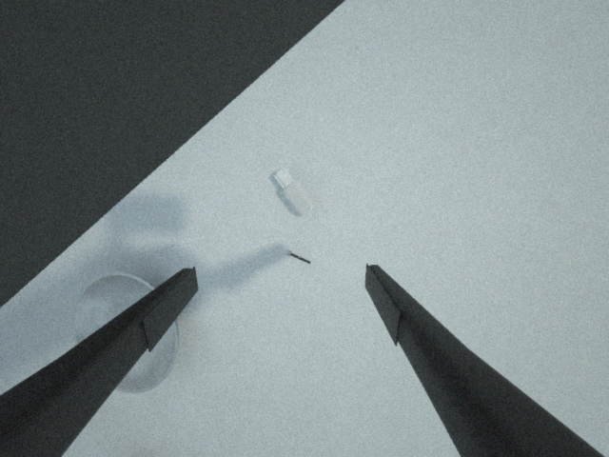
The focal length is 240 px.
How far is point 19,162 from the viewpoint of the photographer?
142.0 cm

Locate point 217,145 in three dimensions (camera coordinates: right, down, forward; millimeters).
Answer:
(-83, -79, 227)

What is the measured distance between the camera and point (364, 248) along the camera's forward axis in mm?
208

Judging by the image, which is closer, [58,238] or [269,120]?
[269,120]

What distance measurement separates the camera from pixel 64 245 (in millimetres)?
1402

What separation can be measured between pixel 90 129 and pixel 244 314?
167.1cm

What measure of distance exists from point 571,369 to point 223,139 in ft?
1.14

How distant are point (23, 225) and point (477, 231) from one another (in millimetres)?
2231

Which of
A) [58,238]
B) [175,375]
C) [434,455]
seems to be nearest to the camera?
[434,455]

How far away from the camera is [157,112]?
123.0 centimetres

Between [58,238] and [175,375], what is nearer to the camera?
[175,375]

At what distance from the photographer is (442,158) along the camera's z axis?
0.19m

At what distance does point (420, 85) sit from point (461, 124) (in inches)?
1.79

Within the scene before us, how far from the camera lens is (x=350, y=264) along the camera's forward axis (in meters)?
0.21

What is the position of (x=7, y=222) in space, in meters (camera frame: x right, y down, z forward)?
(-1.830, -0.038, 1.471)

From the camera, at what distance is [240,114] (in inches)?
8.68

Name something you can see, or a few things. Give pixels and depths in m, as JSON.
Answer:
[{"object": "plug", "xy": [295, 192], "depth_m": 0.202}, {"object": "bowl", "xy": [109, 304], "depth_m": 0.254}, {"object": "bolt", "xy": [298, 257], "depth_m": 0.216}]

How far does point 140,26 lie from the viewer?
3.978 ft
